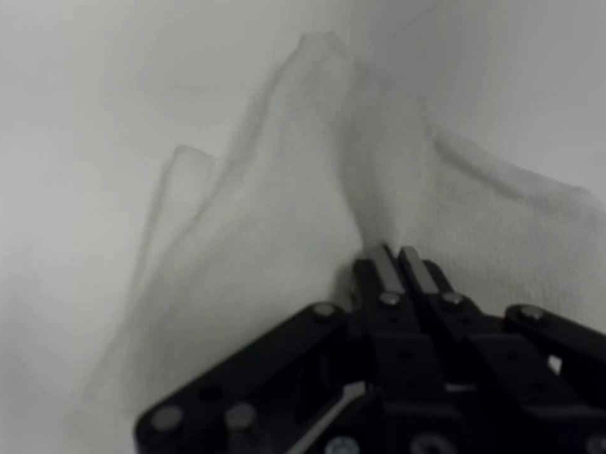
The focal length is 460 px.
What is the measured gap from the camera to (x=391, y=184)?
17.2cm

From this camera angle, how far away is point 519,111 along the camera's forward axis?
18.3 cm

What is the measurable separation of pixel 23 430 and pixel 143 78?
0.142m

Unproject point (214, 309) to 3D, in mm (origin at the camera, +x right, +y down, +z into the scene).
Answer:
(-32, 30, 169)

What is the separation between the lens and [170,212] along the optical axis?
18.0cm

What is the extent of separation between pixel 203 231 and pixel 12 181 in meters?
0.080

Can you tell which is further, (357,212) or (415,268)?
(357,212)

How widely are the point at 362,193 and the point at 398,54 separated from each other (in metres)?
0.062

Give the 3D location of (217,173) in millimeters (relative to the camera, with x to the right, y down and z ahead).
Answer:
(-34, -21, 183)

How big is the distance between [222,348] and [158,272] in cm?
3.8

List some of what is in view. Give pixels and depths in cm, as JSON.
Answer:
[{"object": "white towel", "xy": [286, 232], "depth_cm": 17.2}]

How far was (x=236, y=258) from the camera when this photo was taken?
17.2cm

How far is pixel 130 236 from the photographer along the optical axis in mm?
181

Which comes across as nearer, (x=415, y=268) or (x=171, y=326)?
(x=415, y=268)

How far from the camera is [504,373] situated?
0.093 meters

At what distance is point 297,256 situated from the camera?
171mm

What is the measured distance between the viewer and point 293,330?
0.114m
